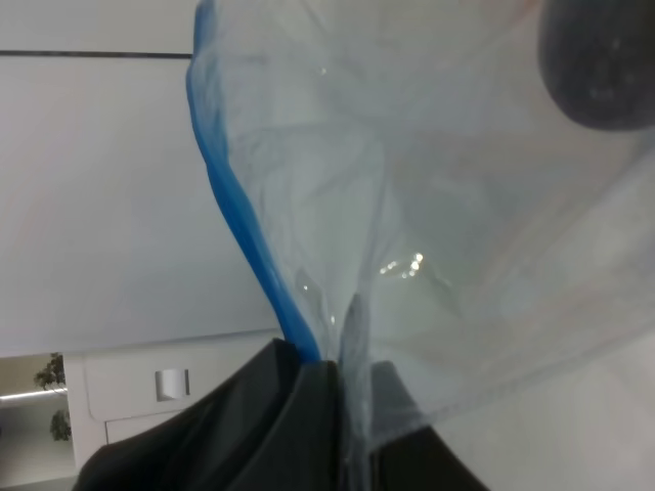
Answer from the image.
Distance of the surface at 19,320 from the lens (centimeters)? A rough figure will do. Answer in a sentence. Answer: The depth is 83 centimetres.
In this picture, how far from the camera is the surface at 136,188 (centimeters)? A rough figure will do. Answer in a sentence. Answer: The camera is 77 centimetres from the surface at 136,188.
Please estimate how far the surface at 42,106 lies from the surface at 46,44. Answer in centimeters. A rough figure will do. Tell me briefly. Answer: Just about 7 centimetres.
